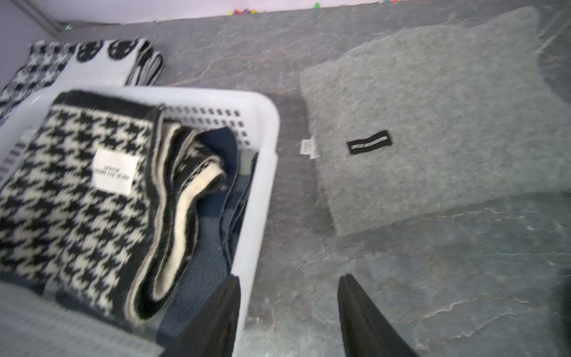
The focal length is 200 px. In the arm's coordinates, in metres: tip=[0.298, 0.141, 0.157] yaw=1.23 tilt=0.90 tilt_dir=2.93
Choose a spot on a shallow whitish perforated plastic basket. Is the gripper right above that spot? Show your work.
Shallow whitish perforated plastic basket: pixel (207, 109)
Going straight down, the gripper lands at: (308, 281)
Error right in the image ~ -0.102 m
Error up in the image ~ 0.161 m
Image right, in the arm's axes = (cos(yaw), sin(yaw)) = (cos(1.23), sin(1.23)) = (0.334, 0.942)
Image up, in the arm's axes = (-sin(yaw), cos(yaw)) = (-0.942, 0.334)
Move = error right * image right + error up * image up = -0.102 * (0.334, 0.942) + 0.161 * (-0.942, 0.334) = (-0.186, -0.042) m
New position = tip + move = (0.298, 0.141) + (-0.186, -0.042) = (0.112, 0.099) m
Distance to move = sqrt((-0.186)**2 + (-0.042)**2) = 0.191 m
Lined up (within 0.02 m)? 0.191 >= 0.02, so no
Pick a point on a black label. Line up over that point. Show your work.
Black label: pixel (363, 145)
Going straight down, the gripper lands at: (308, 281)
Error right in the image ~ 0.075 m
Error up in the image ~ 0.144 m
Image right, in the arm's axes = (cos(yaw), sin(yaw)) = (cos(1.23), sin(1.23)) = (0.334, 0.942)
Image up, in the arm's axes = (-sin(yaw), cos(yaw)) = (-0.942, 0.334)
Move = error right * image right + error up * image up = 0.075 * (0.334, 0.942) + 0.144 * (-0.942, 0.334) = (-0.111, 0.119) m
New position = tip + move = (0.298, 0.141) + (-0.111, 0.119) = (0.187, 0.260) m
Distance to move = sqrt((-0.111)**2 + 0.119**2) = 0.163 m
Lined up to begin with (within 0.02 m)? 0.163 >= 0.02, so no
